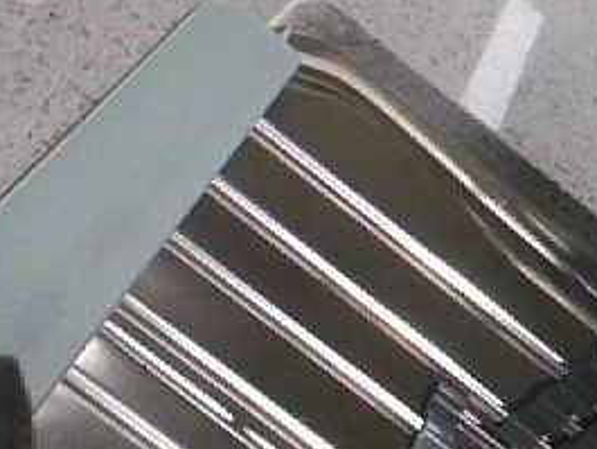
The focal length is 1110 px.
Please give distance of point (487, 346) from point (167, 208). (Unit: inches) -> Straight-line distance, point (487, 346) to point (167, 208): 6.1 inches.
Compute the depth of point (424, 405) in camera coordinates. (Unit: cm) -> Seen from the camera, point (424, 405) lies at a depth of 40.9 centimeters.
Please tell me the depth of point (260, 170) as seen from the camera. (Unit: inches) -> Along the camera's viewing axis, point (260, 170) is 15.0 inches out.
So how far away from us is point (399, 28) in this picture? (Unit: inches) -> The camera is separated from point (399, 28) by 16.2 inches.
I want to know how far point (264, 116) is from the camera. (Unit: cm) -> Point (264, 116) has a depth from the camera of 37.3 centimeters.
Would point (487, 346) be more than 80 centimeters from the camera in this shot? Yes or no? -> No
